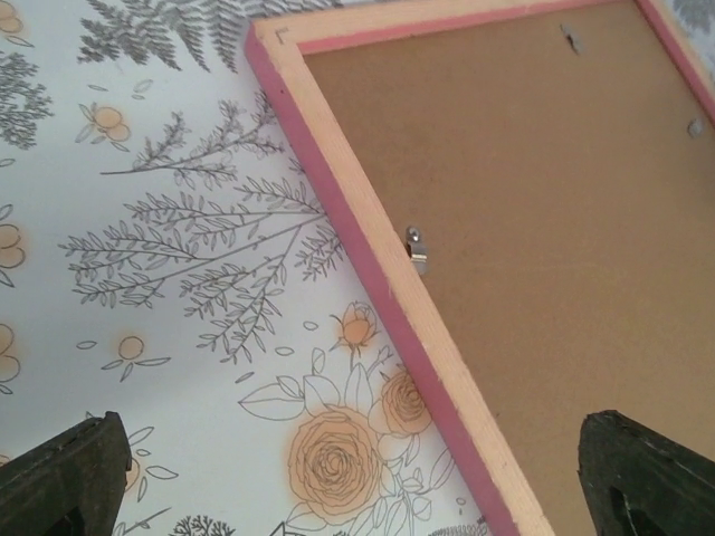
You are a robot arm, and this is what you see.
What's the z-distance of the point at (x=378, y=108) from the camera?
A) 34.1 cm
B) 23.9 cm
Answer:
B) 23.9 cm
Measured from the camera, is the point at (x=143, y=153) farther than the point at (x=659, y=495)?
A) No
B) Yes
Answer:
B) Yes
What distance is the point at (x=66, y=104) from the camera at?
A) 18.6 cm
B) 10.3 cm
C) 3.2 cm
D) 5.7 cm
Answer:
A) 18.6 cm
